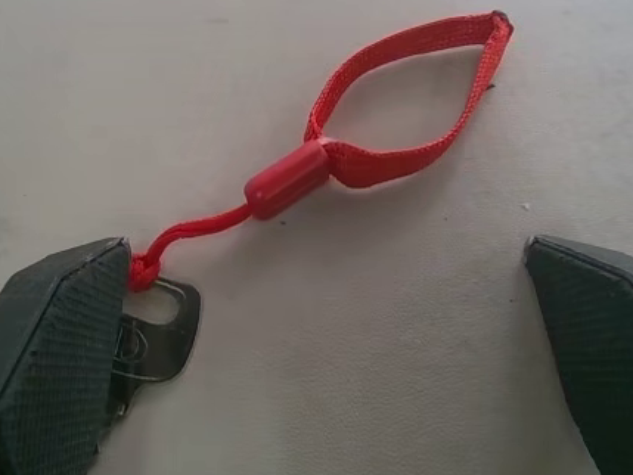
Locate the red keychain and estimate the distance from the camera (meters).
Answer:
[291, 173], 0.099 meters

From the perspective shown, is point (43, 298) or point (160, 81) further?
point (160, 81)

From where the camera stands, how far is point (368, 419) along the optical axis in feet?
0.31

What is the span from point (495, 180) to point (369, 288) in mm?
32

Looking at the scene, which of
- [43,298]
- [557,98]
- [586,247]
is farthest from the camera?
[557,98]

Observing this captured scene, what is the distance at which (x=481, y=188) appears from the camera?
112 millimetres

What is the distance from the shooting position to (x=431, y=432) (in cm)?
9.4

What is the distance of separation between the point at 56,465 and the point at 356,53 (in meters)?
0.10

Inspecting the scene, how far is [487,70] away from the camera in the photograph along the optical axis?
0.378ft

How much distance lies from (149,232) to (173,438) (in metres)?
0.04

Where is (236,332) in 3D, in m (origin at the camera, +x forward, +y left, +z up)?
(0.102, 0.014, -0.017)

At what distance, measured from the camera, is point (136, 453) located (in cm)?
9.4

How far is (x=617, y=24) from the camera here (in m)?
0.13

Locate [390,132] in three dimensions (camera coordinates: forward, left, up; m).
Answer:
(0.116, -0.014, 0.021)

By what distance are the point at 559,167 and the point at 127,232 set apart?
0.273 ft

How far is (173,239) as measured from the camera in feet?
0.35

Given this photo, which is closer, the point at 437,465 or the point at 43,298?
the point at 43,298

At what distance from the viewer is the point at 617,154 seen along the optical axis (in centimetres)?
11.3
